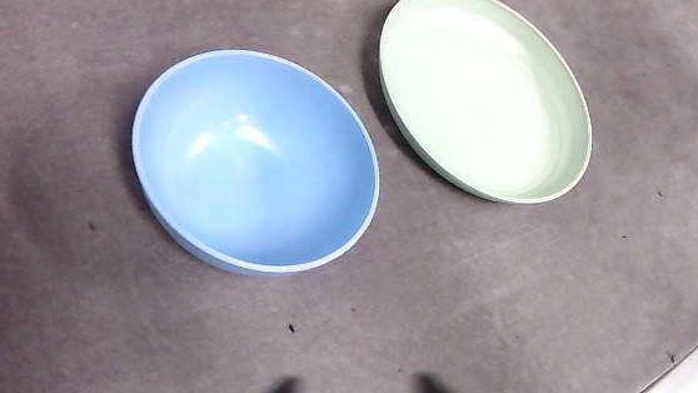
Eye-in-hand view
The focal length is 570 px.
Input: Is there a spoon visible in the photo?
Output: No, there is not.
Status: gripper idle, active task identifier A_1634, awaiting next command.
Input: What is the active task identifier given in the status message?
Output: The active task identifier is A_1634.
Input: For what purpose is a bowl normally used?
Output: Holding or serving food.
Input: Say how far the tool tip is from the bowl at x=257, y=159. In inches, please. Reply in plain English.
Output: Straight-line range from the fingertips to the bowl at x=257, y=159: 10.2 inches.
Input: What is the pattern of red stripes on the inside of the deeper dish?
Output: The deeper dish has no red stripes; its interior is plain blue.
